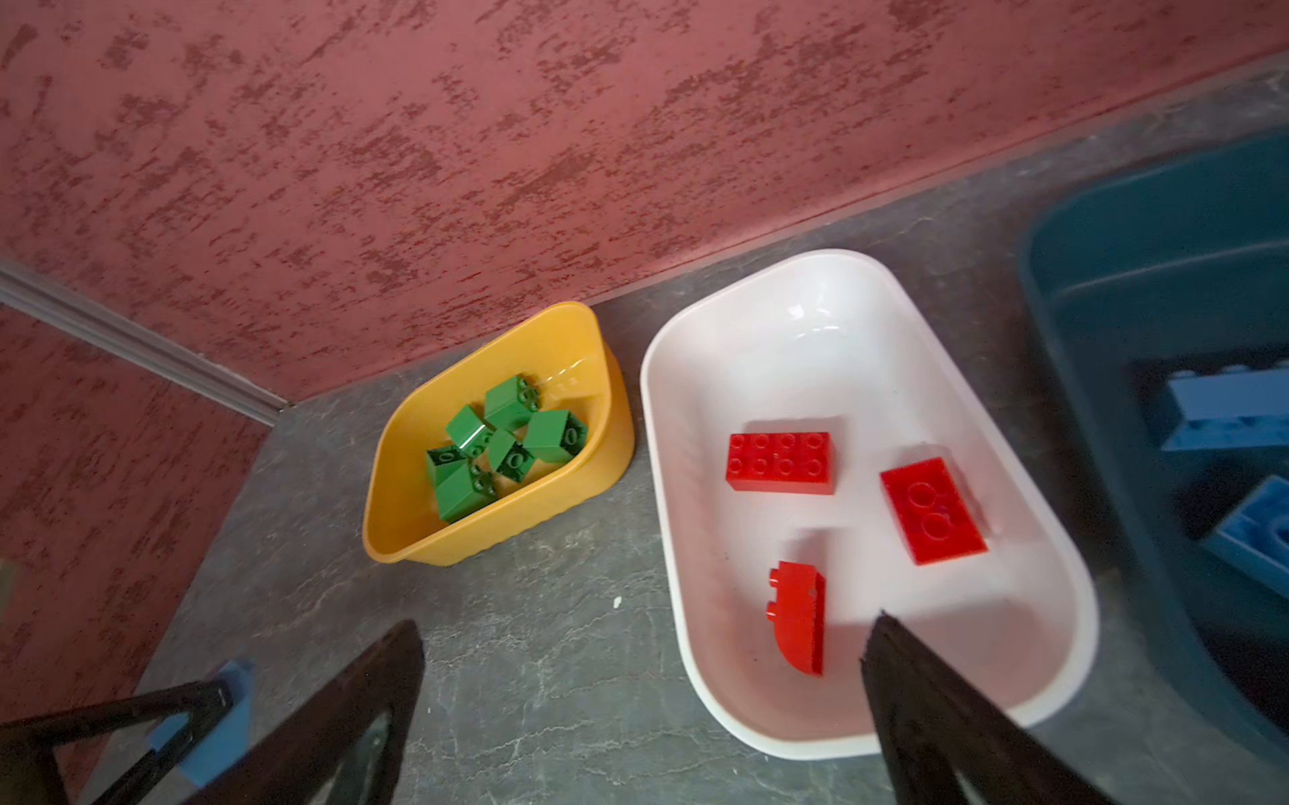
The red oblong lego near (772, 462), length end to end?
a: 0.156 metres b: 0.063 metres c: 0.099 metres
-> b: 0.063 metres
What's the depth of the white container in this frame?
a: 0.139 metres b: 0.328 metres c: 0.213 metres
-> b: 0.328 metres
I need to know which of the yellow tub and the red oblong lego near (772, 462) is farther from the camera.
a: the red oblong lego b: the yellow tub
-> b: the yellow tub
